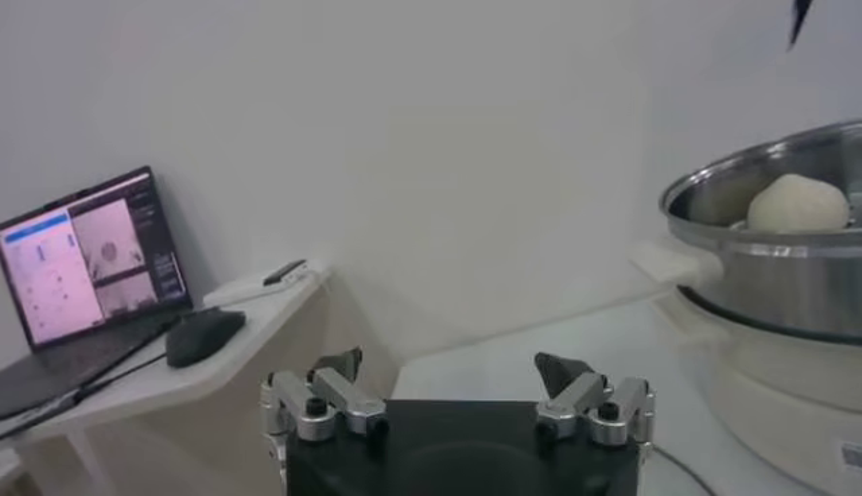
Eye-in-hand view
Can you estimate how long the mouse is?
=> Measured end to end, the mouse is approximately 9.2 centimeters.
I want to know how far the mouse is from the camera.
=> The picture puts the mouse at a depth of 49.1 centimeters.
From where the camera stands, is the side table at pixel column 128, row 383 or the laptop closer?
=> Of the laptop and the side table, the one nearer the lens is the side table.
